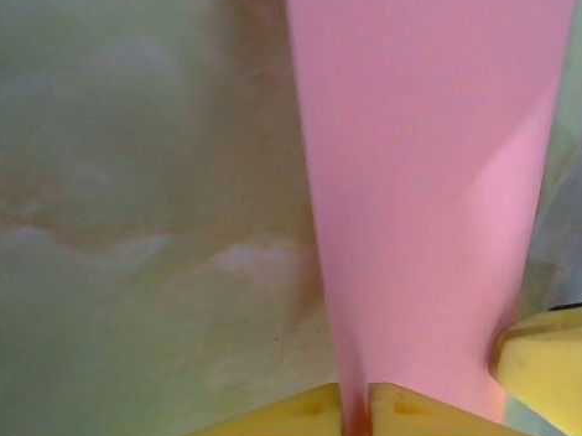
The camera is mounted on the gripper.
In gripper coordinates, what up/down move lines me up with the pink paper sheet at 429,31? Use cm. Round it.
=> 6 centimeters up.
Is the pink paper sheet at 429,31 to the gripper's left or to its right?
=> Right.
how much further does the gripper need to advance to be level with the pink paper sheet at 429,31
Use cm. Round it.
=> 4 centimeters.
